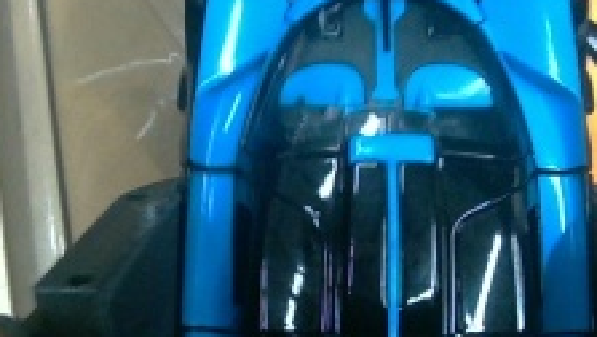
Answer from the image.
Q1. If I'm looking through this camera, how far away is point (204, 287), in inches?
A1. I'd say 3.3 in.

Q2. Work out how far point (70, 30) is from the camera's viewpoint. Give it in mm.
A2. Looks like 241 mm.

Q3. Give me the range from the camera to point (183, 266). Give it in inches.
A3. 3.5 in.

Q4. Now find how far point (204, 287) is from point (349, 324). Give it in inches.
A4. Roughly 0.9 in in a straight line.

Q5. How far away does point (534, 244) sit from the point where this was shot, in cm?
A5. Roughly 8.1 cm.

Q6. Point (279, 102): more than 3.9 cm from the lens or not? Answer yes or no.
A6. Yes

